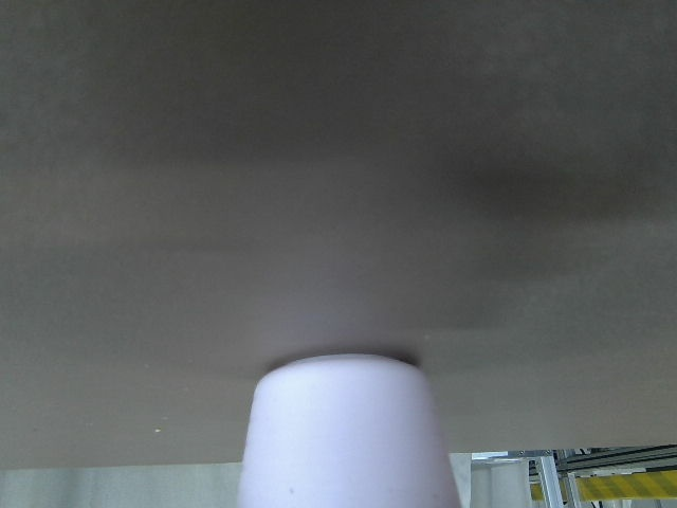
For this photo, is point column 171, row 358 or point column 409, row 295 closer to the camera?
Point column 409, row 295

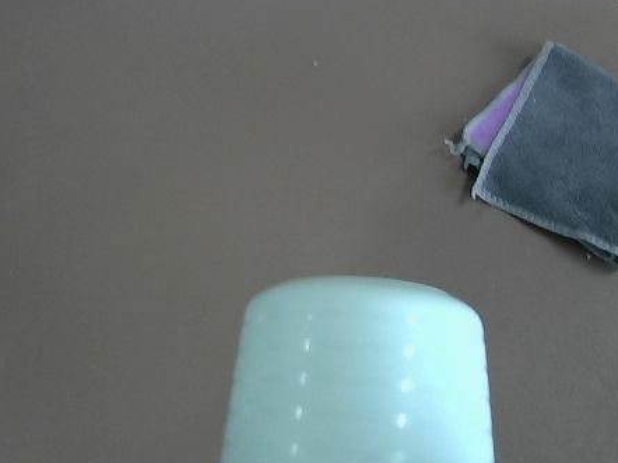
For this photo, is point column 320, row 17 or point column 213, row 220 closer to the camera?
Point column 213, row 220

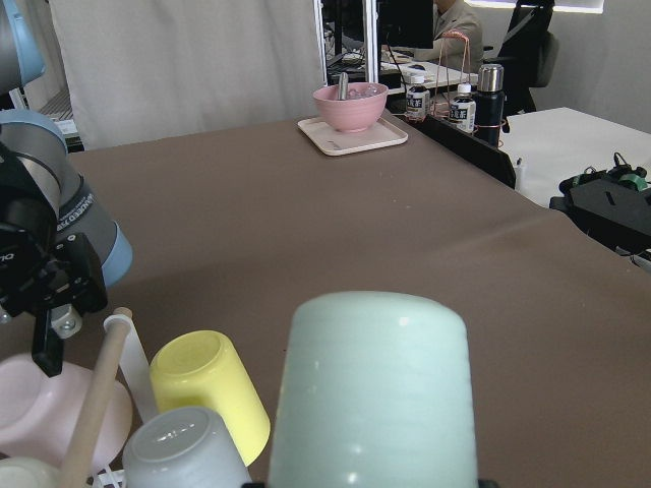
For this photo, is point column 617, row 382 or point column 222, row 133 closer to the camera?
Point column 617, row 382

